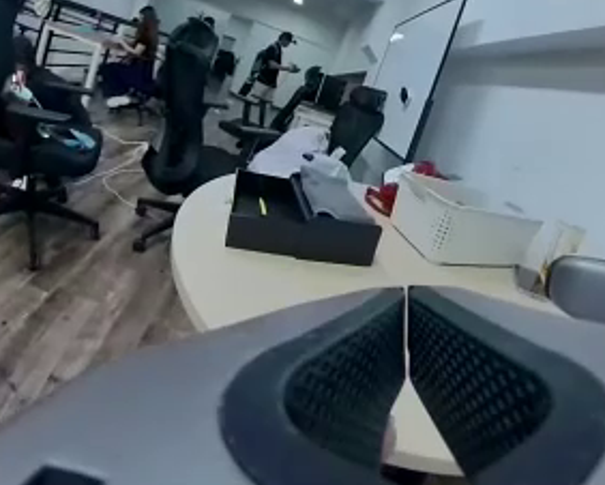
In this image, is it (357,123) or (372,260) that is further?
(357,123)

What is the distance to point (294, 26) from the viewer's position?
13.859ft

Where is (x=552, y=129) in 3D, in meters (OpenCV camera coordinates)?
(0.834, -0.330, 0.832)

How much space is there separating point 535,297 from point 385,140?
1.339 meters

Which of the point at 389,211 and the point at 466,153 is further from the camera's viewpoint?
the point at 466,153

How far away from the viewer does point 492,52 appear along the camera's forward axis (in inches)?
43.66

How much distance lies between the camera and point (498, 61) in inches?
44.29

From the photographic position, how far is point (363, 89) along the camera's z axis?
6.477 ft

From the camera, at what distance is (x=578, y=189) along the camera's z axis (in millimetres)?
739

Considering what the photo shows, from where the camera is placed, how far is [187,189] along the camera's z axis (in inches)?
63.22

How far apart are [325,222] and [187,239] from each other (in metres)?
0.216

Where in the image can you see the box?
(297,215)

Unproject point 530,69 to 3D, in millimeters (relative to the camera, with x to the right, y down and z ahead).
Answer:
(881, -631, 920)

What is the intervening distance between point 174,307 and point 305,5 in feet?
15.090

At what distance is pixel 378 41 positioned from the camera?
2.590 metres

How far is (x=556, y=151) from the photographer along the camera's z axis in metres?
0.817

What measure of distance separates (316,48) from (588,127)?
4.585 meters

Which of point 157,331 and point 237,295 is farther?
point 157,331
